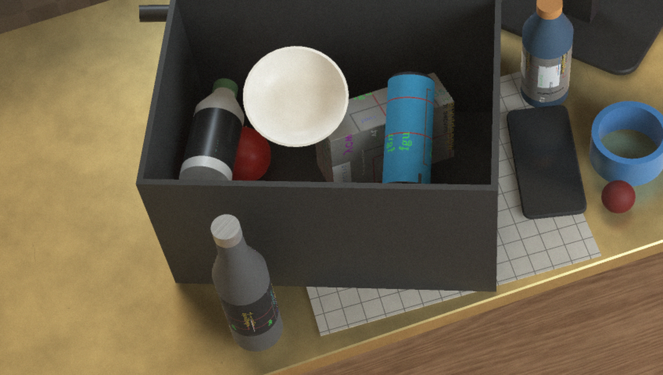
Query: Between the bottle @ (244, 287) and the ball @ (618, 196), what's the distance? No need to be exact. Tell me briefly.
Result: approx 0.5 meters
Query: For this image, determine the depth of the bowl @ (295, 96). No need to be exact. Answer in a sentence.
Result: It's about 1.5 meters away.
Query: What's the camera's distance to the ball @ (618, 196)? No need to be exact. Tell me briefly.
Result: Roughly 1.6 meters from the viewpoint.
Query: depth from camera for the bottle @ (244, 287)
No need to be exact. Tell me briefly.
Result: Approximately 1.4 meters.
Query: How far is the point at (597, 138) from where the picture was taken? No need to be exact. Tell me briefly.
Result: 1.6 meters from the camera.
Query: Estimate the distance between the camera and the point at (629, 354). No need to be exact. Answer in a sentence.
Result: The point at (629, 354) sits about 2.4 meters away.
